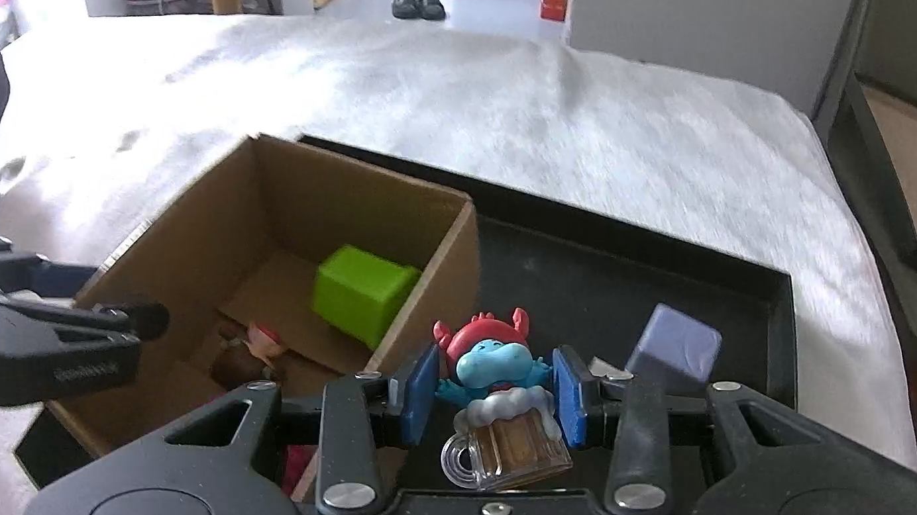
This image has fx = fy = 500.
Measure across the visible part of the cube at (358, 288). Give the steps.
Real size ≈ 4.2 cm
Opposite edges: (335, 327), (378, 257)
Size in the image = sqrt((378 - 335)^2 + (327 - 257)^2) = 82 px
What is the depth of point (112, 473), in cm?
4.9
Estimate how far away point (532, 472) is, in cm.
10.3
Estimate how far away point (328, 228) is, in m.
0.274
